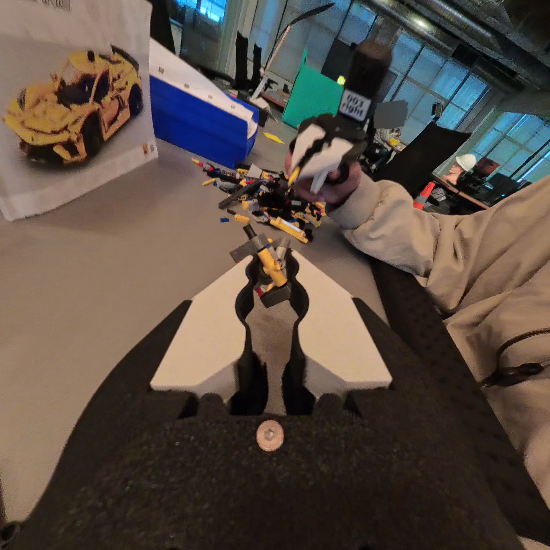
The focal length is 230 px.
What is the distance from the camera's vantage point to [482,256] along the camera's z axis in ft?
1.306

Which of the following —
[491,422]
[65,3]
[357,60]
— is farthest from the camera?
[357,60]

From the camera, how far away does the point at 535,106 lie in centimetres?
458.6

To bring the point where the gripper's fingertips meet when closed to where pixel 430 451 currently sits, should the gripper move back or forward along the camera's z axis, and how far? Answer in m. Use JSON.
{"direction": "back", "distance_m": 0.102}

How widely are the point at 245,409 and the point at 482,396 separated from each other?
0.279m

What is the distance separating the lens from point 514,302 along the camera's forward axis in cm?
32.1

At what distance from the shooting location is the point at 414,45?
4918 millimetres

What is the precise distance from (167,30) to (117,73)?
1368 millimetres

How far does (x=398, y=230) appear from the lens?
39.7cm

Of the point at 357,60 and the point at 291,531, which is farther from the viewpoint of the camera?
the point at 357,60

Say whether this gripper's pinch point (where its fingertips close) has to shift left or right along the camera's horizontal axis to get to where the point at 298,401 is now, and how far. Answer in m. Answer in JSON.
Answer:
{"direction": "right", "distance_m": 0.020}

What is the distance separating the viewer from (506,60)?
4.043 m

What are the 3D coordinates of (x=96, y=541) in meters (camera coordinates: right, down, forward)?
(-0.029, 0.043, 0.037)

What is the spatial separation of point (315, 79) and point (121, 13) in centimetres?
119.7

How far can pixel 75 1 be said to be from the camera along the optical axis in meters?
0.210

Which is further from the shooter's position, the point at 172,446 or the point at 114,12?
the point at 114,12

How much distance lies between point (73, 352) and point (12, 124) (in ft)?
0.639

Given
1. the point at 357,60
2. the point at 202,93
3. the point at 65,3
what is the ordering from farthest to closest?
the point at 202,93 > the point at 357,60 > the point at 65,3

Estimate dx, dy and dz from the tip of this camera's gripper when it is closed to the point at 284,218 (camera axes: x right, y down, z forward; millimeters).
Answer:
(17, -90, 271)

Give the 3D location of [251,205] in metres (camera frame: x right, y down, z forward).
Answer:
(-0.041, -0.121, 0.405)

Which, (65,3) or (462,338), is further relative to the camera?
(462,338)

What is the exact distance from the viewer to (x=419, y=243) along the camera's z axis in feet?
1.313

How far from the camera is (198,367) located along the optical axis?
6.8 cm

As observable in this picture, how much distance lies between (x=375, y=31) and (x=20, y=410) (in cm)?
724.5

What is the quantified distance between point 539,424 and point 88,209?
0.542m

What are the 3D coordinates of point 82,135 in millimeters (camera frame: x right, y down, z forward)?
(-215, -156, 258)

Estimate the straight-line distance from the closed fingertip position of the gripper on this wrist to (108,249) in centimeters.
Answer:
19.3
